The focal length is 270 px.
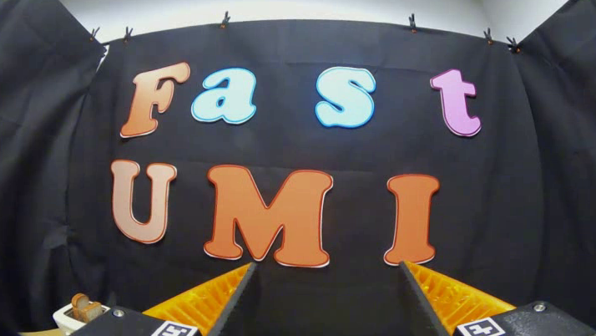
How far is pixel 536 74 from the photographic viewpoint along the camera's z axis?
69.1 centimetres

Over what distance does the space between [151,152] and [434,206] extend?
92.6 centimetres

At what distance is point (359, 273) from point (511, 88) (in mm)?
910

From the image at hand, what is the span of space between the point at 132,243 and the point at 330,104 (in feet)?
2.780

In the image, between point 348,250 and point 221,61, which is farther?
point 221,61

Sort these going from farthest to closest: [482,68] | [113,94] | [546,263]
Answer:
[113,94], [482,68], [546,263]

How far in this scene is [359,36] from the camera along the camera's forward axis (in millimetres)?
899

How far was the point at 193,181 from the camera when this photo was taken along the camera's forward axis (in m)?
0.800

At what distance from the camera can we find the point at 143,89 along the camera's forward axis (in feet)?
2.987

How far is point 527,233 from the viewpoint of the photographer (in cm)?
62.7

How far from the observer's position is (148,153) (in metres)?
0.844

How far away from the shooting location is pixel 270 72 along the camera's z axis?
0.886 meters

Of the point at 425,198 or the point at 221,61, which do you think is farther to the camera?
the point at 221,61

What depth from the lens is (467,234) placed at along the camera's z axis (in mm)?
692

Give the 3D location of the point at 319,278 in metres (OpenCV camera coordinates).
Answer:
(0.050, 0.349, 0.696)

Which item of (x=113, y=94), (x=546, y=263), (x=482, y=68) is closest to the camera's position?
(x=546, y=263)

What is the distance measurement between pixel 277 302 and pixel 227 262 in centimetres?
19.1

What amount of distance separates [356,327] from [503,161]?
0.750 m

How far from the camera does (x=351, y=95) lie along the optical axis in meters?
0.828

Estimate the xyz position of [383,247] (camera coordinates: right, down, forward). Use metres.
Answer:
(0.231, 0.257, 0.705)

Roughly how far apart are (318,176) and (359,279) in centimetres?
35.3

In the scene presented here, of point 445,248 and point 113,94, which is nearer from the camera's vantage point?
point 445,248

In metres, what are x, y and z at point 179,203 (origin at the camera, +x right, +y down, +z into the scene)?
(-0.369, 0.128, 0.785)
